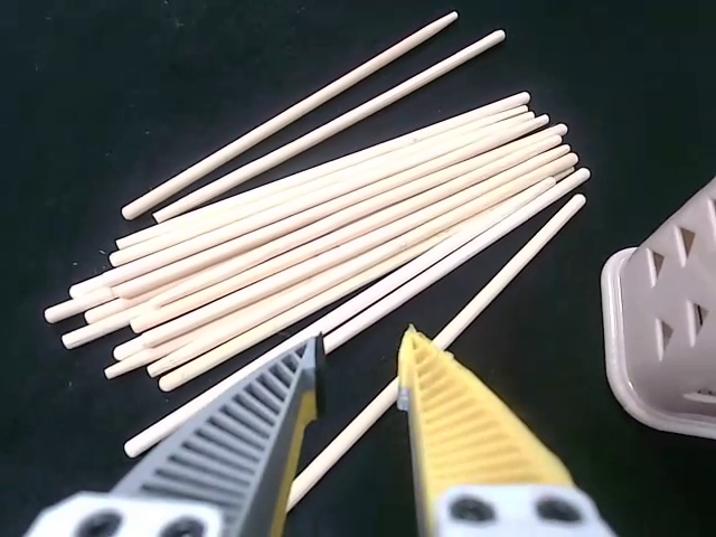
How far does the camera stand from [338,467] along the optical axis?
17.0 cm

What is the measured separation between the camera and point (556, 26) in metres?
0.27

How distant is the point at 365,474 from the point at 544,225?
12.3 centimetres

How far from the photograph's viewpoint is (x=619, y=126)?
0.24 meters

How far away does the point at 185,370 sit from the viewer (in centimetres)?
17.8

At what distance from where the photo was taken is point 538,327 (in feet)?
0.64

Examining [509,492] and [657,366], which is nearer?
[509,492]

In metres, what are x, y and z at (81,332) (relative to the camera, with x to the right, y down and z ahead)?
(-0.094, 0.025, 0.182)

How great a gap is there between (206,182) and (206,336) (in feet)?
0.22

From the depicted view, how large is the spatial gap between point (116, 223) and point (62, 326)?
1.75 inches

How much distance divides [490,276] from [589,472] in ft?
0.25

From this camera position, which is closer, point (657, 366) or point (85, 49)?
point (657, 366)

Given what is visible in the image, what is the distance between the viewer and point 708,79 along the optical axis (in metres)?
0.26

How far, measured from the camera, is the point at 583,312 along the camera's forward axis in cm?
19.8

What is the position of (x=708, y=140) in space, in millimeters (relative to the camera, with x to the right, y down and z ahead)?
(172, -58, 240)

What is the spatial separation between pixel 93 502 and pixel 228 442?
0.080 ft

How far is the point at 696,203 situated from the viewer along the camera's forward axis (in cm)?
15.9

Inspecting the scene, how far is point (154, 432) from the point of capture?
0.17 m

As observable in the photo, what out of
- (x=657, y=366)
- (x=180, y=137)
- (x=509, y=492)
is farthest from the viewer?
(x=180, y=137)

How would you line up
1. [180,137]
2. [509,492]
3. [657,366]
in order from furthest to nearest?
[180,137]
[657,366]
[509,492]

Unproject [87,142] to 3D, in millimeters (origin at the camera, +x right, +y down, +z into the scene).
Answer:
(-110, -51, 219)

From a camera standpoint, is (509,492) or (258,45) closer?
(509,492)

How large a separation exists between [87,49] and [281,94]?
94mm
